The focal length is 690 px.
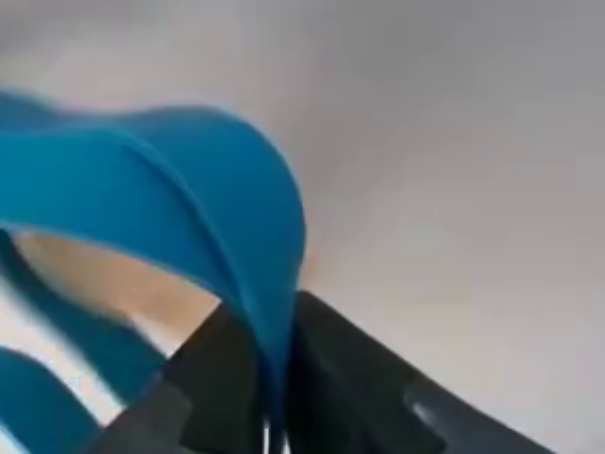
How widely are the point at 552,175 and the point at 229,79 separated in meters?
0.058

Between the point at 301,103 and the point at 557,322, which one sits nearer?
the point at 301,103

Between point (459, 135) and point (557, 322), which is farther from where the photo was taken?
point (557, 322)

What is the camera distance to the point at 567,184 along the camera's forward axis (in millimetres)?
126

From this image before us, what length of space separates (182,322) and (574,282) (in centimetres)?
8.1

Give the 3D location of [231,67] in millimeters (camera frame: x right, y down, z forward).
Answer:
(-13, -28, 118)

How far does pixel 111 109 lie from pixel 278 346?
0.197 feet

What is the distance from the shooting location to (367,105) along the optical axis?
0.120m

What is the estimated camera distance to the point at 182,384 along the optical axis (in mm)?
73

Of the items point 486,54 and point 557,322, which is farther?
point 557,322

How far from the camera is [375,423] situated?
67 millimetres

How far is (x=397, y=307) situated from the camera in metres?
0.150

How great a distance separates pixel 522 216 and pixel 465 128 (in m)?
0.021

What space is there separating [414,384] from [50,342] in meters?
0.119

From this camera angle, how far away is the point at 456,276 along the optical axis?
14.2 cm

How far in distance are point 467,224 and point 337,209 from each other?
0.024m

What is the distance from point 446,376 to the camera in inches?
6.34

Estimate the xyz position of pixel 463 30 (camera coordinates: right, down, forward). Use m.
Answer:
(0.025, -0.031, 0.111)

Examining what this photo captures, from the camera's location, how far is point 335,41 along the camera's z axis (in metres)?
0.114

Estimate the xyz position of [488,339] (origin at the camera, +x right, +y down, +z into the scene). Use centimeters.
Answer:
(3.8, 2.4, 15.2)

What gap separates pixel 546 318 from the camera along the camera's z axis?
0.482 ft
